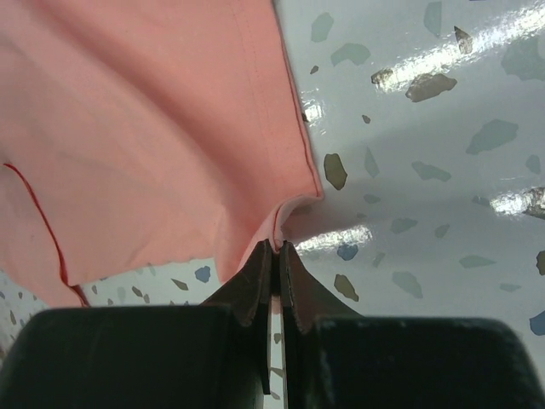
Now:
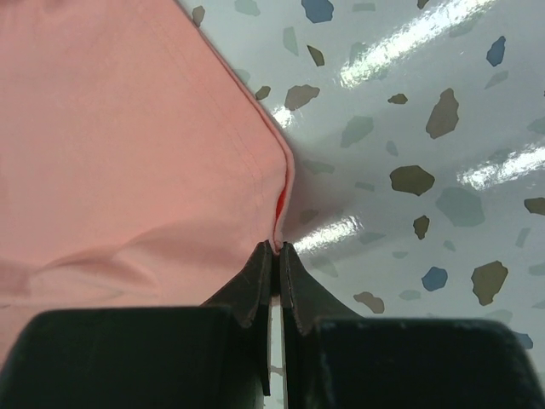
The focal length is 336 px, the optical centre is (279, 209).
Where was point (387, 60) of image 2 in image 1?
out of view
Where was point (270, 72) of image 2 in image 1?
[397, 53]
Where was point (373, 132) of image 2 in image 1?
[514, 141]
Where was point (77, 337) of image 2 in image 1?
on the gripper
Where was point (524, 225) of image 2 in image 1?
out of view
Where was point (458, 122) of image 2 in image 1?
out of view
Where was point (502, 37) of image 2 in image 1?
out of view
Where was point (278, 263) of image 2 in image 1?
on the gripper
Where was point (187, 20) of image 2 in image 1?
out of view
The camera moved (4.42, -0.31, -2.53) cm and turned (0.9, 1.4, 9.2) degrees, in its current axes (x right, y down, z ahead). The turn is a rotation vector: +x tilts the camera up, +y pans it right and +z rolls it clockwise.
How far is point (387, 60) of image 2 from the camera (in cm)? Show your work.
In image 1: out of view, so can't triangulate
Depth by eye ≈ 15.8 cm
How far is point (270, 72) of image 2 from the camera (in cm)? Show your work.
In image 1: (397, 53)
Lens distortion: small
Corrected for the turn = (397, 53) rotated by (-0.9, -1.4, -9.2) degrees = (361, 45)
Parallax in x = 361 - 270 = 91 px
Pixels from centre = 361 - 279 = 82 px
Depth = (focal length · move right - pixels from centre · move ahead) / parallax = (336 · 4.42 - 82 · (-2.53)) / 91 = (1485.12 - (-207.46)) / 91 = 1692.58 / 91 = 18.6 cm
